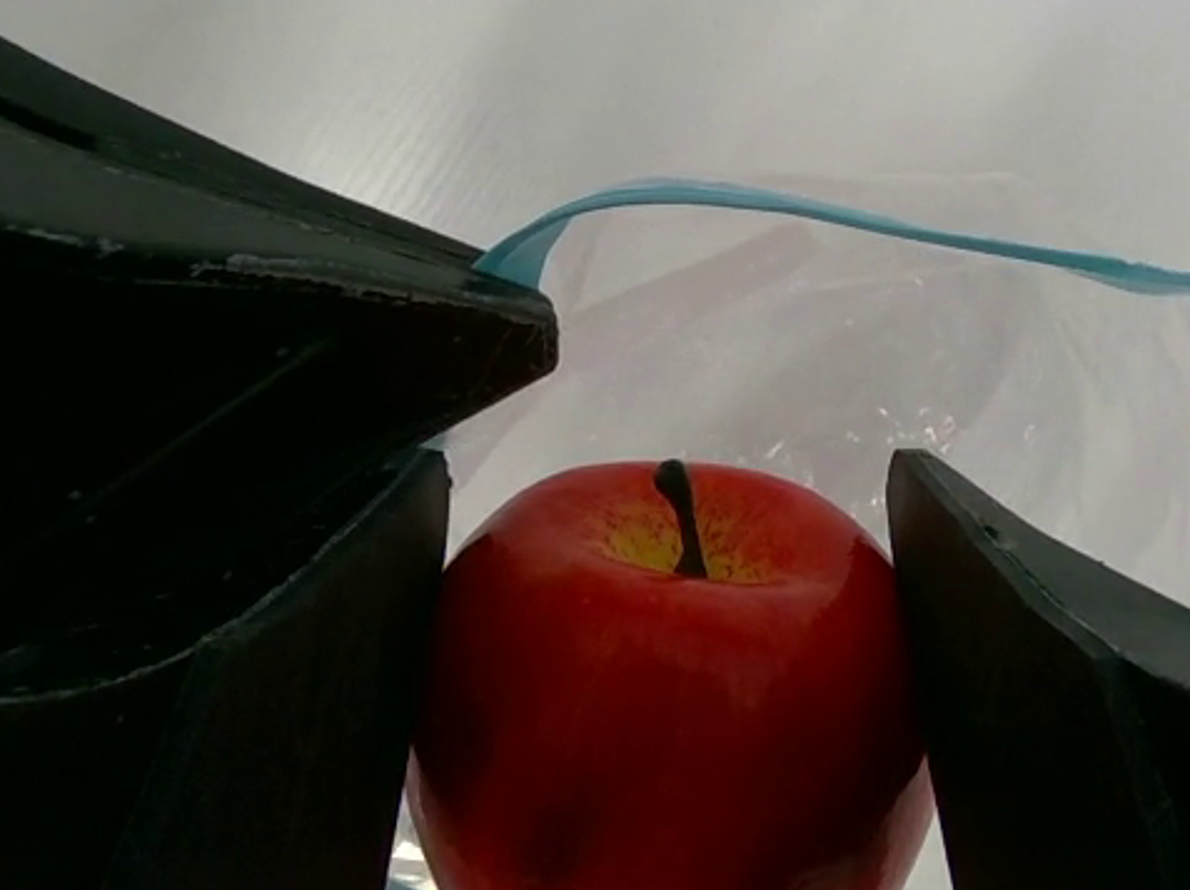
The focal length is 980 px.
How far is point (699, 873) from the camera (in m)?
0.109
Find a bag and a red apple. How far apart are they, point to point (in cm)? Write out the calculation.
Bag: pixel (799, 330), depth ≈ 29.9 cm
Red apple: pixel (664, 739), depth ≈ 11.1 cm
Offset in the image plane ≈ 6.0 cm
Depth offset = 29.9 - 11.1 = 18.8 cm
Distance = sqrt(offset in the image plane^2 + depth offset^2) = sqrt(6.0^2 + 18.8^2) = 19.7 cm
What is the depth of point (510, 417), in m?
0.304
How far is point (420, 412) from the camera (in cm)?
12.6
